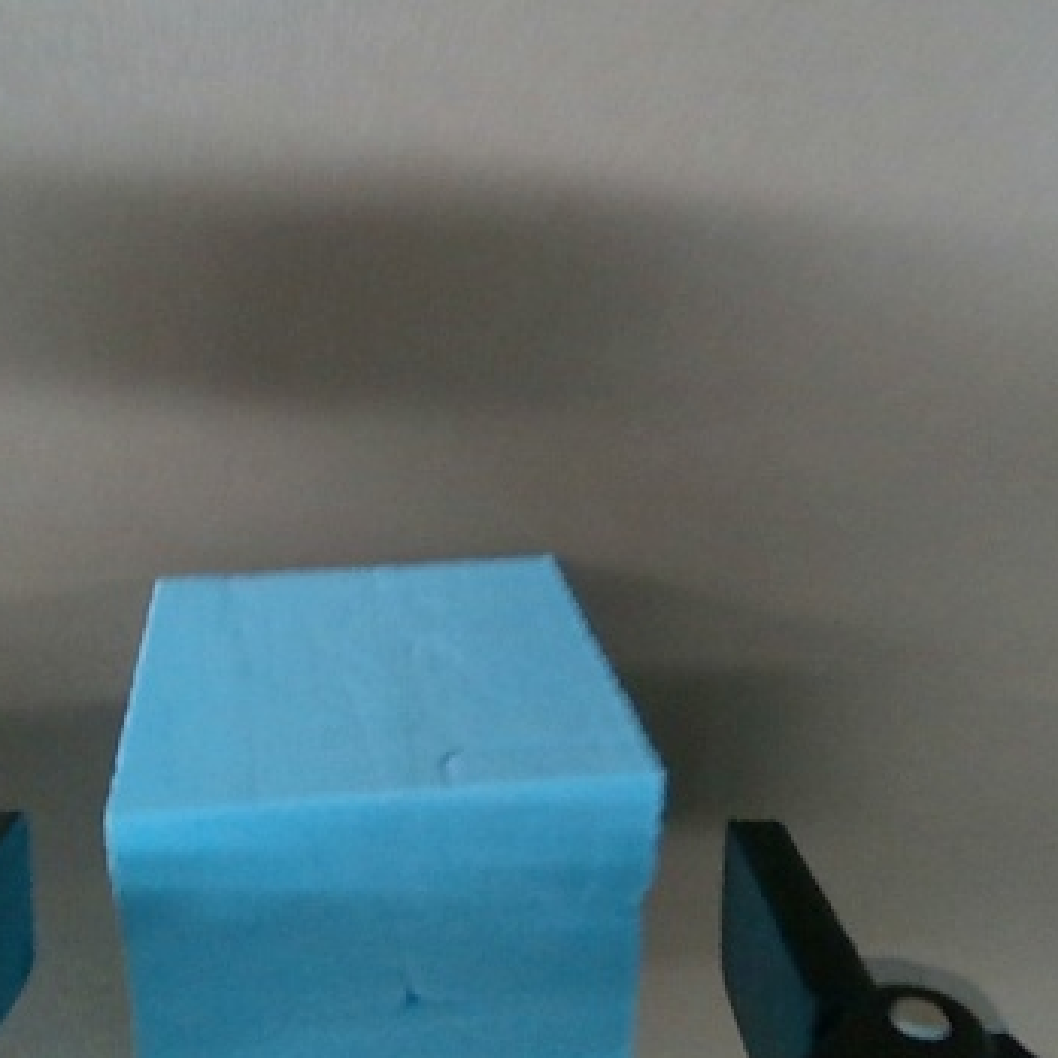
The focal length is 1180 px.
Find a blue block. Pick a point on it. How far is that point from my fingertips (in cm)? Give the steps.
Where the fingertips would meet: at (381, 842), depth: about 16.4 cm
Blue block: at (380, 826), depth: about 12.3 cm
Ahead = object depth - fingertip depth = 12.3 - 16.4 = -4.1 cm
Right of the fingertips: about 0.2 cm
Down from the fingertips: about -1.7 cm
Distance = sqrt(ahead^2 + right^2 + down^2) = sqrt((-4.1)^2 + 0.2^2 + (-1.7)^2) = 4.4 cm
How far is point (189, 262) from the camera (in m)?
0.163
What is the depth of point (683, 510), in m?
0.185
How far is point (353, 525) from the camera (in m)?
0.178
